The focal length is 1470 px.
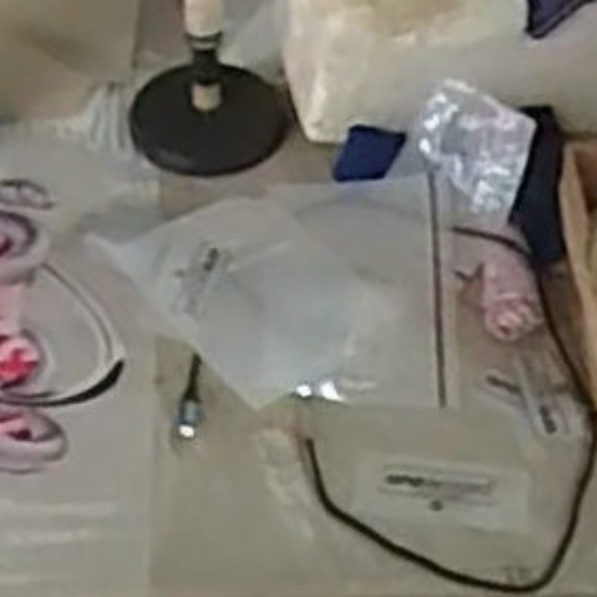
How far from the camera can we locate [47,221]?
0.997 m

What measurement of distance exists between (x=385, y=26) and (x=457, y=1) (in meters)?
0.053

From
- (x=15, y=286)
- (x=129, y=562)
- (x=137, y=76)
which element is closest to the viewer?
(x=129, y=562)

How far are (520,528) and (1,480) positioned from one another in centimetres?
29.3

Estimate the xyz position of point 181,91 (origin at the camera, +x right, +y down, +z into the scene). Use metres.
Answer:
(-0.085, -0.151, 1.073)

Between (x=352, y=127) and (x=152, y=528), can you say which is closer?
(x=152, y=528)

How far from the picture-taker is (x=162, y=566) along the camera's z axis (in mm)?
779

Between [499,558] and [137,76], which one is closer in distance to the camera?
[499,558]

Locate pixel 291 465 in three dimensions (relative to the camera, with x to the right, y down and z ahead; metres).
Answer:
(-0.004, 0.096, 0.846)

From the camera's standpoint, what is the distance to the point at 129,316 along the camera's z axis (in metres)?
0.924

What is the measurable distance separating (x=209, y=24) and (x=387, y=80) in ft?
0.435

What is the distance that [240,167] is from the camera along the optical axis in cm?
107.2

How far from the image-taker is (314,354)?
2.955ft

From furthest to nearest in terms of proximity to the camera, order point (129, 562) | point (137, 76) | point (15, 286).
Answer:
point (137, 76) → point (15, 286) → point (129, 562)

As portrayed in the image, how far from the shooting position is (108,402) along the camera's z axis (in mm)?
887

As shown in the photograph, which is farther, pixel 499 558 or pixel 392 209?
pixel 392 209

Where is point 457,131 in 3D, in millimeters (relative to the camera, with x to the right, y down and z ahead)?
(104, -110, 965)

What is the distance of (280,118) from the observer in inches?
43.45

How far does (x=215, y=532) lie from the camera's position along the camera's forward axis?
796 millimetres

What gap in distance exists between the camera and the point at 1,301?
0.939 meters

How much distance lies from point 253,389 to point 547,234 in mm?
233

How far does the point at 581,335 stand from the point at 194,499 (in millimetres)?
260

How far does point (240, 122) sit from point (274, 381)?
293 millimetres
